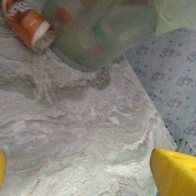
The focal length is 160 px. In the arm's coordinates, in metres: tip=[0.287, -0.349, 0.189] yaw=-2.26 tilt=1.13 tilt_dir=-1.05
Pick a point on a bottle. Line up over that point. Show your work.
Bottle: pixel (26, 22)
Going straight down, the gripper lands at: (1, 179)
Offset right in the image ~ -0.031 m, ignoring height (the point only appears right of the landing spot because of the viewpoint)
Offset up in the image ~ 0.241 m
Image right, in the arm's axes = (cos(yaw), sin(yaw)) = (cos(-2.26), sin(-2.26)) = (-0.636, -0.772)
Image up, in the arm's axes = (-sin(yaw), cos(yaw)) = (0.772, -0.636)
Move = offset right * image right + offset up * image up = -0.031 * (-0.636, -0.772) + 0.241 * (0.772, -0.636) = (0.206, -0.129) m
Target = tip + move = (0.287, -0.349) + (0.206, -0.129) = (0.493, -0.478) m
Distance to move = sqrt(0.206**2 + (-0.129)**2) = 0.243 m
Lined up to begin with (within 0.02 m)? 0.243 >= 0.02, so no
